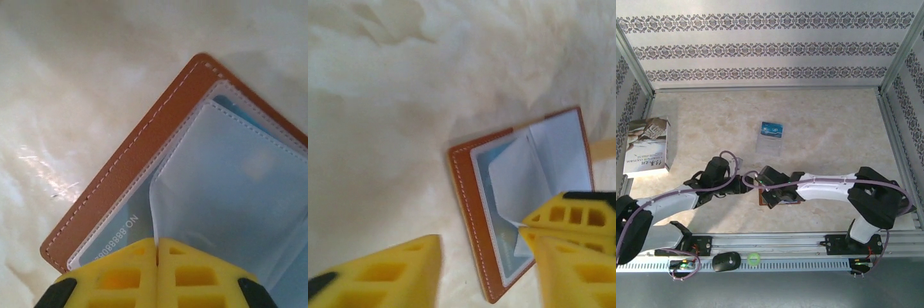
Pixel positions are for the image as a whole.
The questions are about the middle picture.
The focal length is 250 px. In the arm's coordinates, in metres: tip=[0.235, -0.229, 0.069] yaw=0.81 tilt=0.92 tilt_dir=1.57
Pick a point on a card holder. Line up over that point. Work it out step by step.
Card holder: at (511, 192)
Spot straight below the gripper: (417, 229)
Gap right in the image: about 0.065 m
Gap up in the image: about 0.019 m
Image right, in the arm's axes = (cos(yaw), sin(yaw)) = (cos(0.81), sin(0.81)) = (0.689, 0.724)
Image up, in the arm's axes = (-sin(yaw), cos(yaw)) = (-0.724, 0.689)
Move = gap right * image right + gap up * image up = 0.065 * (0.689, 0.724) + 0.019 * (-0.724, 0.689) = (0.031, 0.060) m
Target = tip + move = (0.235, -0.229) + (0.031, 0.060) = (0.266, -0.169) m
Length of the move = sqrt(0.031^2 + 0.060^2) = 0.068 m
Lined up to begin with (within 0.02 m)? 0.068 >= 0.02, so no
